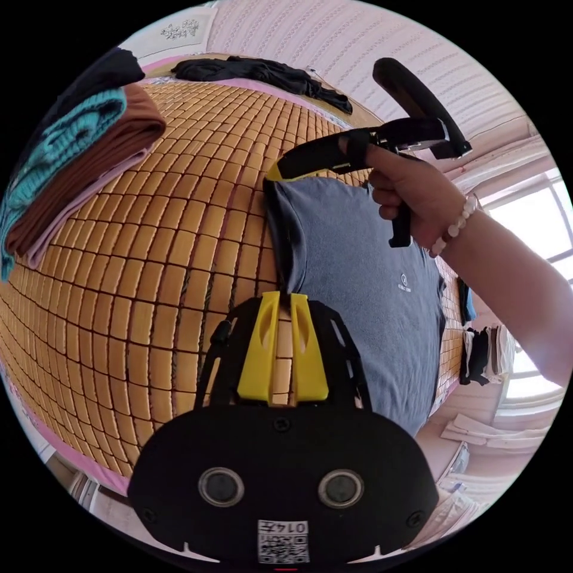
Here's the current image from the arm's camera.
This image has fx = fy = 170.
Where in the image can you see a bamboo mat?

(x=148, y=268)

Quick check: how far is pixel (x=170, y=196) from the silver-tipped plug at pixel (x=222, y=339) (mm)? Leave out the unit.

Silver-tipped plug not visible

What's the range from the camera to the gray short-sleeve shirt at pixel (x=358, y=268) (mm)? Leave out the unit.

261

